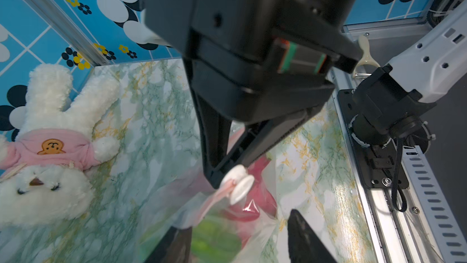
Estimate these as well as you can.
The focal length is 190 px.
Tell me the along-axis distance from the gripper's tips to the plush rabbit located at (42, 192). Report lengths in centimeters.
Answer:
Roughly 17.1 cm.
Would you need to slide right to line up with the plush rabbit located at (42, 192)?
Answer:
No
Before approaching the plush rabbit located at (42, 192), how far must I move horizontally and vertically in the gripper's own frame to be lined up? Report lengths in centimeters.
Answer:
33.5 cm left and 17.4 cm down.
